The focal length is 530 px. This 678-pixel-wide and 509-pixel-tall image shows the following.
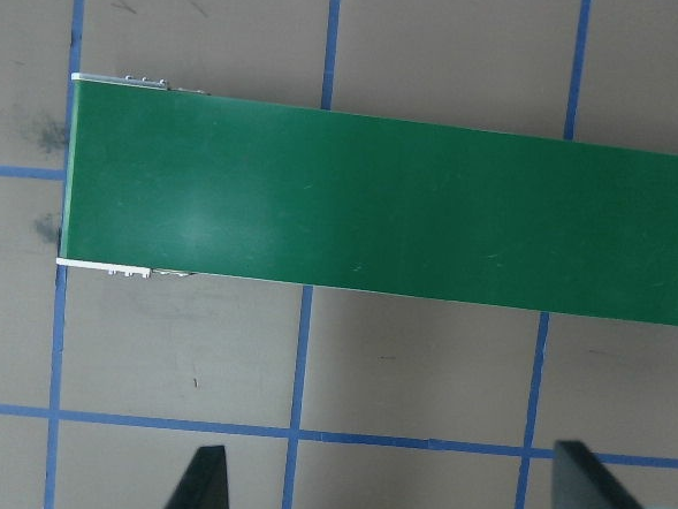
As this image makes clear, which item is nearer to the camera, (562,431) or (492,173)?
(492,173)

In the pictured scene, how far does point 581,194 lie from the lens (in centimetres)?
45.8

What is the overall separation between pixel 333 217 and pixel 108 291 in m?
0.24

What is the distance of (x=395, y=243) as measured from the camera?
455 millimetres

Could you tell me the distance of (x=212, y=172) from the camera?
1.474 feet

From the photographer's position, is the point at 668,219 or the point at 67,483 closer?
the point at 668,219

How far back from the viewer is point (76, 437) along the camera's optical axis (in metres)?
0.53

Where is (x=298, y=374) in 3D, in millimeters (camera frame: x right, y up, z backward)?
(-40, -121, -533)

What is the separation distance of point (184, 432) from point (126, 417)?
0.06m

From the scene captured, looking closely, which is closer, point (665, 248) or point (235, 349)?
point (665, 248)

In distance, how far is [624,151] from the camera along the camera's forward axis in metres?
0.46

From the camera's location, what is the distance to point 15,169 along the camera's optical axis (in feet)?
1.70

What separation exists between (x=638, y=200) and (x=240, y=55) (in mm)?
387

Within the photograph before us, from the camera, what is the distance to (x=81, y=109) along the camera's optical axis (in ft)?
1.46

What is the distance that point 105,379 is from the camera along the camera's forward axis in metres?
0.53

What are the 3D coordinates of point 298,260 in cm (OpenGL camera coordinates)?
(-3.4, -0.5, -45.4)

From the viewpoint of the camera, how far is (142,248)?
1.480 feet

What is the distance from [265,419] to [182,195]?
0.24 metres

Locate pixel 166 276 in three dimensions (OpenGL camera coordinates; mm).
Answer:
(-169, -22, -525)

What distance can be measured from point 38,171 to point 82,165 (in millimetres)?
103

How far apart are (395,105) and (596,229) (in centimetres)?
21.7
